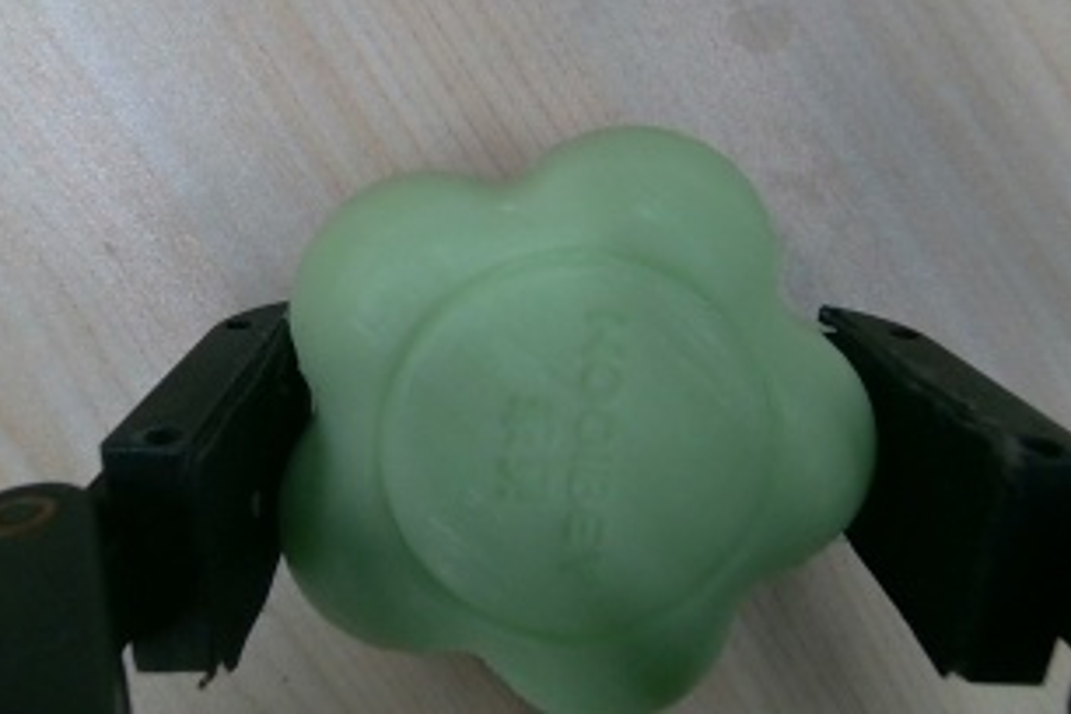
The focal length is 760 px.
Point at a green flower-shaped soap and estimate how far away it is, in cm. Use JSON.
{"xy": [589, 442], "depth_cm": 6.4}
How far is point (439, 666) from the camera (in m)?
0.114
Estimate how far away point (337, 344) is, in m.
0.068
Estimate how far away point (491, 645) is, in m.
0.068
